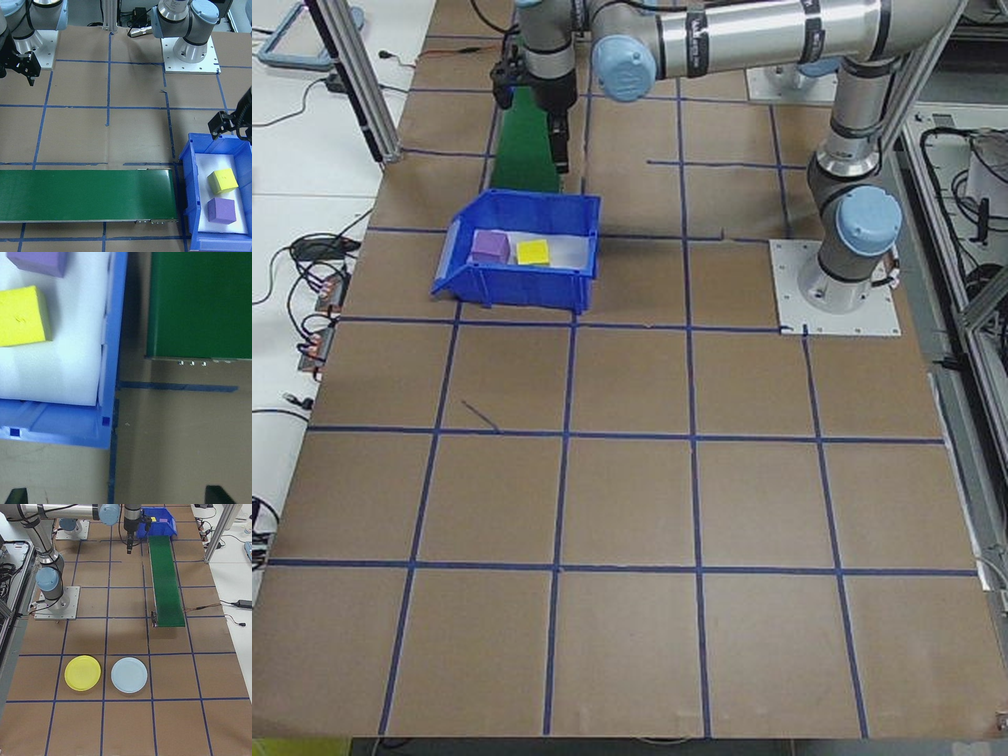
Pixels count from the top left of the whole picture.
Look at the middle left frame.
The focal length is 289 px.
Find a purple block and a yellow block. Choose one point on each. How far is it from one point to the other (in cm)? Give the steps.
Purple block: pixel (37, 253), depth ~ 33.3 cm
Yellow block: pixel (18, 316), depth ~ 33.8 cm
Difference in the image plane ~ 7.4 cm
Depth difference = 33.8 - 33.3 = 0.5 cm
Distance = sqrt(difference in the image plane**2 + depth difference**2) = sqrt(7.4**2 + 0.5**2) = 7.4 cm
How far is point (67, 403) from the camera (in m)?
0.400
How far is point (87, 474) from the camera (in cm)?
45.9
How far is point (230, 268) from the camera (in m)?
0.344
